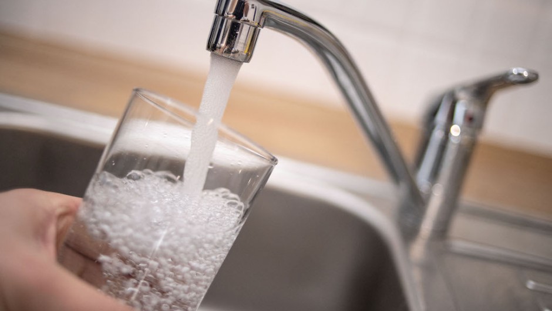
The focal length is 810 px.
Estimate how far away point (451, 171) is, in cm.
64.7
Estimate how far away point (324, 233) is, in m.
0.669
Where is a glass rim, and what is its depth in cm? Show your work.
Location: (194, 112)
Opposite edges: (134, 87), (276, 158)
Size in pixels = √((276 - 134)² + (158 - 87)²) = 159 px
Actual size ≈ 8.1 cm
Depth = focal length × actual size / size in pixels = 810 × 8.1 / 159 = 41.3 cm
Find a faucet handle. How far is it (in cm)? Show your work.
Location: (495, 84)
Opposite edges: (455, 96), (536, 72)
Size in pixels = √((536 - 455)² + (96 - 72)²) = 84 px
Actual size ≈ 6.0 cm
Depth = focal length × actual size / size in pixels = 810 × 6.0 / 84 = 57.9 cm
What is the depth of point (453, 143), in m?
0.638
